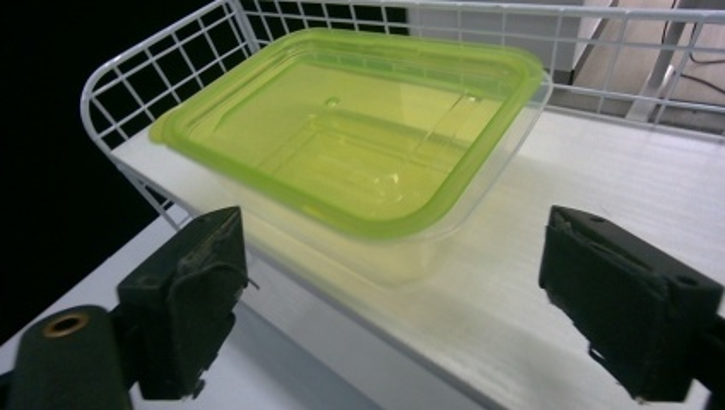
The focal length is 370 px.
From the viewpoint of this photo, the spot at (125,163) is 26.0 cm away.
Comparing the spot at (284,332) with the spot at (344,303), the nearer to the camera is the spot at (344,303).
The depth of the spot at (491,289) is 13.8 cm.
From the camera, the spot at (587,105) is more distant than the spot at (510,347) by 132.9 cm.
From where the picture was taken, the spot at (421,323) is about 13.5 cm away.
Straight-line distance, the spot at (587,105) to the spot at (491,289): 161.5 cm.
